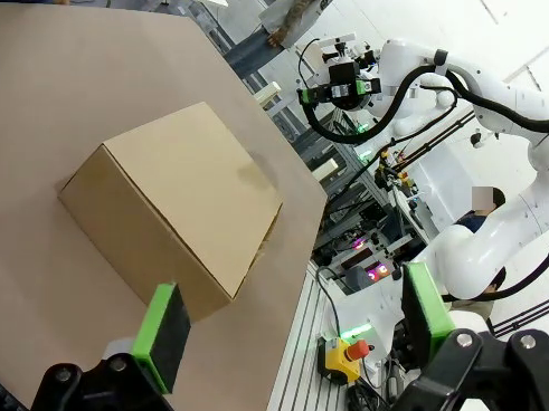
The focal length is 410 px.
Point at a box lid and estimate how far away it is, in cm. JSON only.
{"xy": [187, 163], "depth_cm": 41.6}
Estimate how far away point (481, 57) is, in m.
3.62
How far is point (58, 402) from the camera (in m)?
0.08
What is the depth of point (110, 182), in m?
0.33
